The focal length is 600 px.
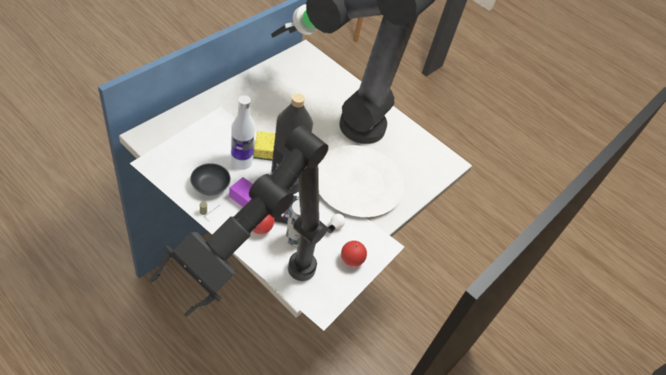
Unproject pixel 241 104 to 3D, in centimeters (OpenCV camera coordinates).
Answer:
(-22.0, -20.1, 145.7)

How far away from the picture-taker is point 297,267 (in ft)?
4.66

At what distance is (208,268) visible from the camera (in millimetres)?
985

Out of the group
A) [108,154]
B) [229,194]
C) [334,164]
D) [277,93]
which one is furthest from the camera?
[108,154]

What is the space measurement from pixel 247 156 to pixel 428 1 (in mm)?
599

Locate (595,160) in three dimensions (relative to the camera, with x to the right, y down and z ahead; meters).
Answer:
(0.478, -0.049, 1.096)

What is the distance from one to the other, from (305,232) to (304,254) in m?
0.09

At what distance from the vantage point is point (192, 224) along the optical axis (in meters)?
2.29

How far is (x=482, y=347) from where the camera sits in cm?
229.2

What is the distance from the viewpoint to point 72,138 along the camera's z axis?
8.604ft

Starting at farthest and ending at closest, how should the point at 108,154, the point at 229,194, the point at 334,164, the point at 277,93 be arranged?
the point at 108,154 > the point at 277,93 > the point at 334,164 > the point at 229,194

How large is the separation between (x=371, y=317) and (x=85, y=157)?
1.38m

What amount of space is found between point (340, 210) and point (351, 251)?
0.16m

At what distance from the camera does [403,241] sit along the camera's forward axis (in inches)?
100.22

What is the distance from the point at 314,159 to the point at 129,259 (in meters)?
1.50

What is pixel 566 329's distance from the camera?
2.40 m

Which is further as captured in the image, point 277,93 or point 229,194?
point 277,93

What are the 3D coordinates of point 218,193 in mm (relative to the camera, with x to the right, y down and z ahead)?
(-292, 14, 1530)

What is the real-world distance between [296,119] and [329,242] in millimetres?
330

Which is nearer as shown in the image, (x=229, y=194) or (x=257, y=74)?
(x=229, y=194)

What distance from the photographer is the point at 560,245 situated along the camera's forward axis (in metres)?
2.66

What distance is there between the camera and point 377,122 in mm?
1711
